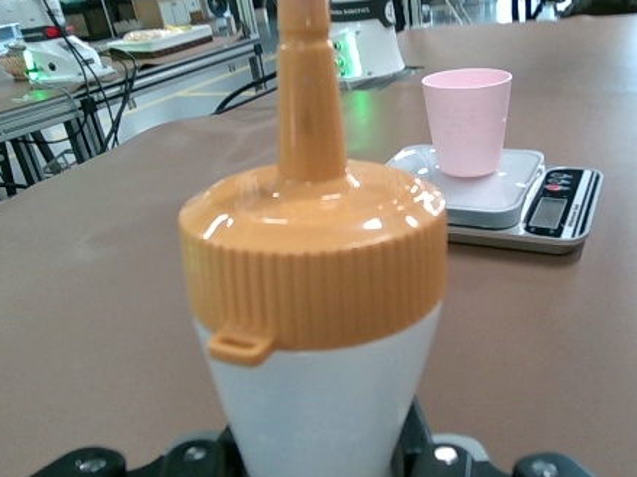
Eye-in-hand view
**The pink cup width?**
About 6.5 centimetres across.

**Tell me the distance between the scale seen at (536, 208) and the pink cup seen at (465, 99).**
Looks like 10.8 centimetres.

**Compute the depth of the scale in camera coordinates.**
Approximately 46.7 centimetres.

